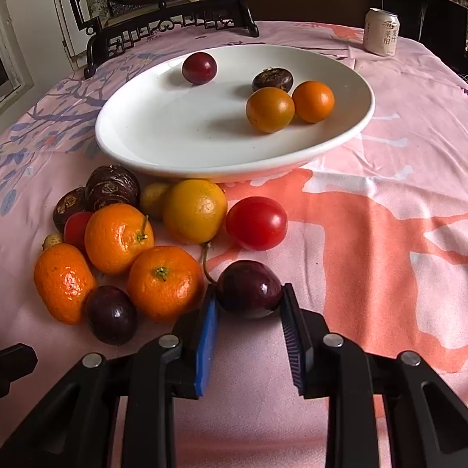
Quick one: the red cherry tomato at <256, 222> wider than 7.3 centimetres? (yes/no) no
What is the camera-frame offset (left/right, up/down, forward/back) of the dark brown fruit at <279, 78> relative to the red cherry tomato at <256, 222>? Roughly is fine. 2 centimetres to the right, 14 centimetres up and 9 centimetres forward
in this photo, which way does the red cherry tomato at <256, 222> have to slide to end up at the dark round fruit at <110, 309>: right or left? left
Toward the white plate at <164, 126>: must the dark brown fruit at <279, 78> shift left or right in the frame? left
If someone dragged the dark brown fruit at <279, 78> to the dark round fruit at <110, 309>, would that drag bring the object closer to the camera or farther from it? closer
